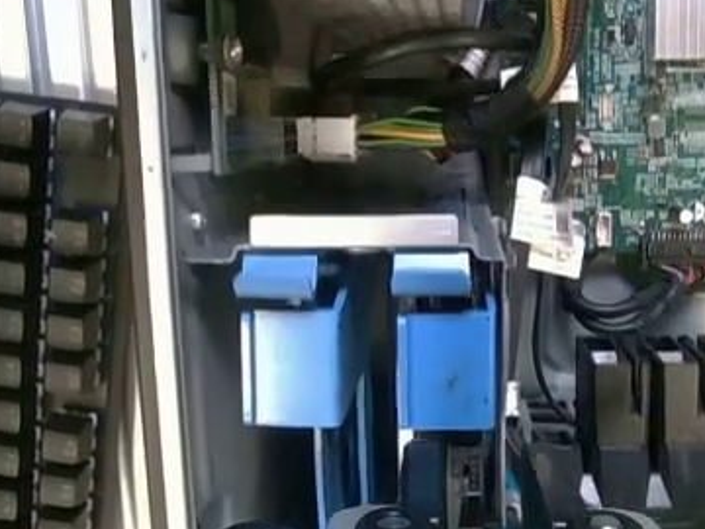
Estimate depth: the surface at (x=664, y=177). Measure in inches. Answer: The surface at (x=664, y=177) is at a depth of 11.2 inches.
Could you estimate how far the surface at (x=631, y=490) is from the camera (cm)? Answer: The surface at (x=631, y=490) sits 23.0 centimeters from the camera.
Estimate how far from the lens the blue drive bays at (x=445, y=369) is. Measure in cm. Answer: In camera coordinates, the blue drive bays at (x=445, y=369) has a depth of 16.8 centimeters.
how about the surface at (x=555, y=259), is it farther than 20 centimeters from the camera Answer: yes
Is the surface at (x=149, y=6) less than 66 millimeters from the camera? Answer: no
